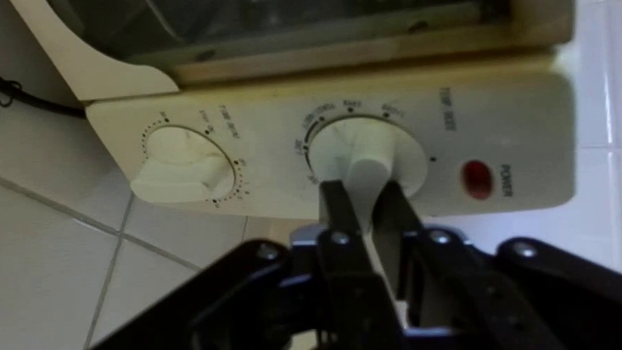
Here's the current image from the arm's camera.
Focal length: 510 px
- What's the depth to the surface at (3, 59)?
- 19.3 cm.
- Distance of the surface at (410, 231) from the lens?
- 13.7 cm.
- how far away is the surface at (189, 326) from the surface at (410, 231)
- 6.5 cm.
- Find the depth of the surface at (606, 150).
- 32.5 cm.
- Pick the farther one: the surface at (420, 258) or the surface at (22, 330).
- The surface at (22, 330).
